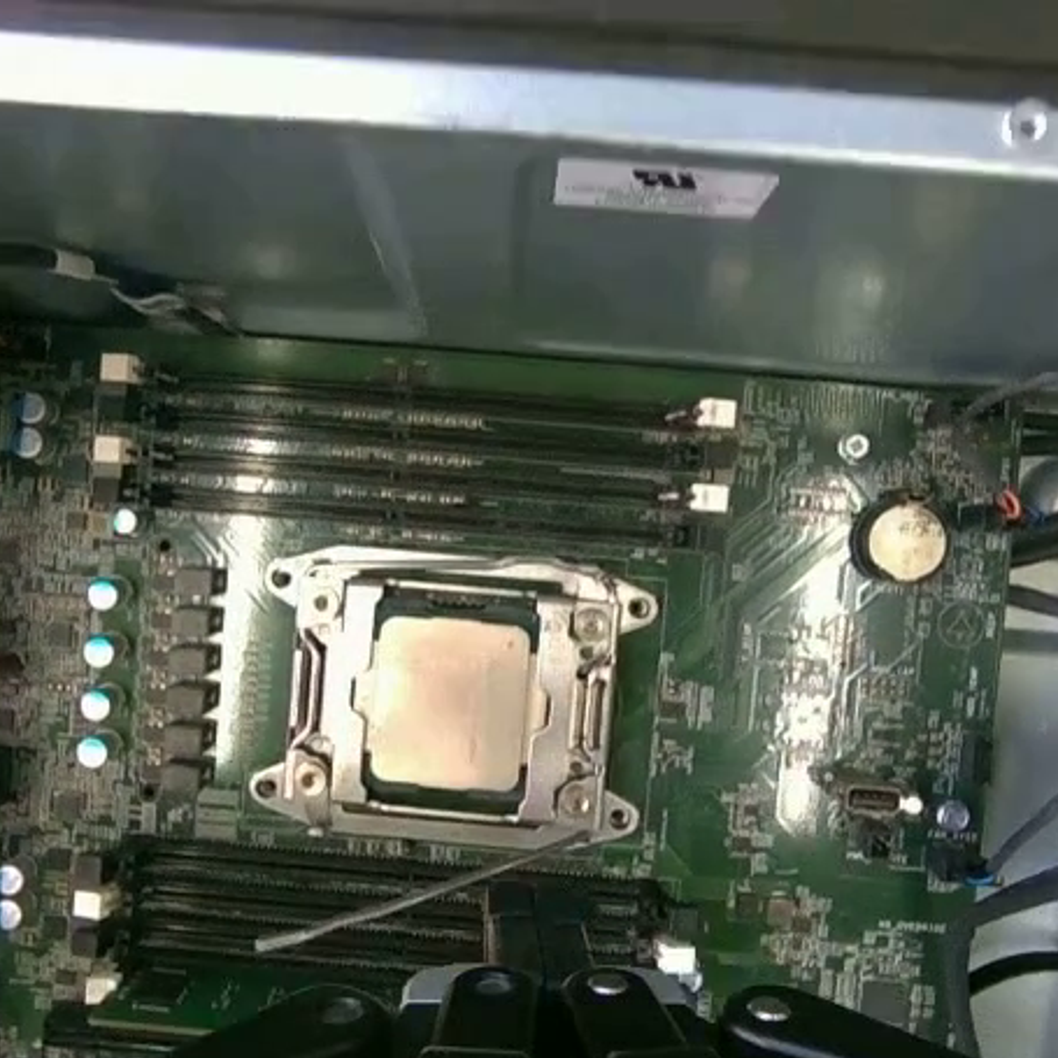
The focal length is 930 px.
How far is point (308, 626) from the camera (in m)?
0.243
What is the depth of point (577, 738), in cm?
24.1
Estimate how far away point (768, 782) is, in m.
0.247
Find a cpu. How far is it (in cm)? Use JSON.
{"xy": [447, 710], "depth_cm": 23.9}
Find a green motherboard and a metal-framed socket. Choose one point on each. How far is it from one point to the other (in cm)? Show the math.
Green motherboard: at (784, 701), depth ≈ 24.6 cm
Metal-framed socket: at (324, 701), depth ≈ 24.2 cm
Difference in the image plane ≈ 12.2 cm
Depth difference = 24.6 - 24.2 = 0.4 cm
Total distance = √(difference in the image plane² + depth difference²) = √(12.2² + 0.4²) = 12.2 cm
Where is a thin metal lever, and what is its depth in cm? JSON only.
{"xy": [415, 894], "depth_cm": 24.7}
